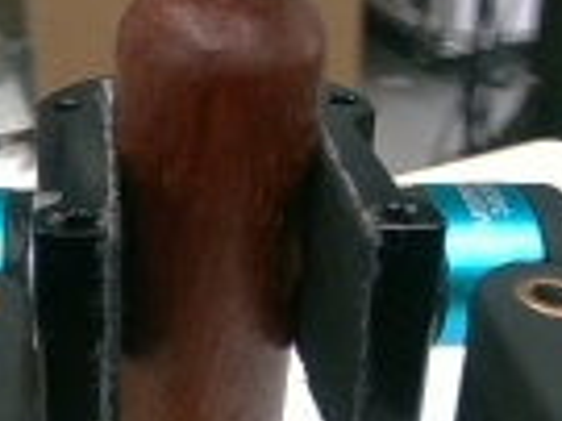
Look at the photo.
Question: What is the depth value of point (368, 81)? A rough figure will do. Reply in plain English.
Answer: Roughly 2.4 m from the viewpoint.

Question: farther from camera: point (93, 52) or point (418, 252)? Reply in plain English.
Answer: It would be point (93, 52).

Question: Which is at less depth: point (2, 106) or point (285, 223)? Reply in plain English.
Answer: Point (285, 223).

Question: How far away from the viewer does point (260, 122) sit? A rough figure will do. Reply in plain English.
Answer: It's 0.1 m away.

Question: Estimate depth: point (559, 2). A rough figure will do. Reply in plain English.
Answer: 1.4 m or so.

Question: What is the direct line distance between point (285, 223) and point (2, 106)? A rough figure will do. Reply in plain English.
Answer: Around 2.1 m, point to point.

